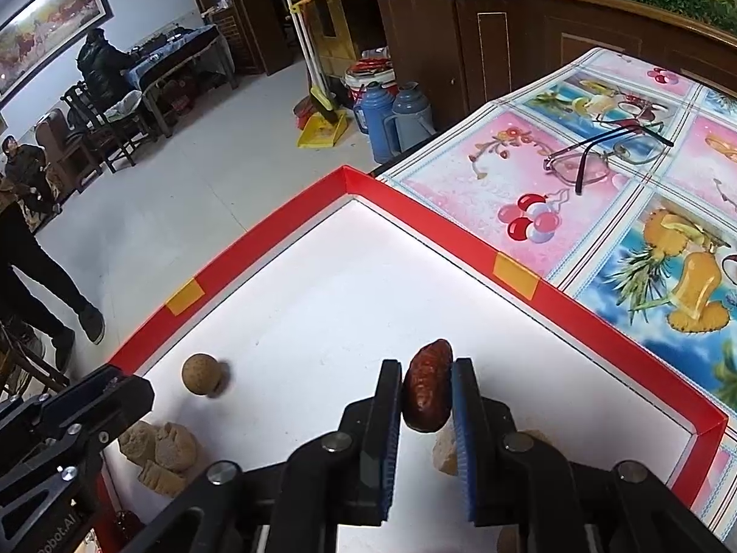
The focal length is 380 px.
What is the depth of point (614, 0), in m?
0.736
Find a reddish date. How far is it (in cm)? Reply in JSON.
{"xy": [428, 374], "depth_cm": 11.0}
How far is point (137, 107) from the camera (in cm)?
220.9
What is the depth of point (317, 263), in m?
0.220
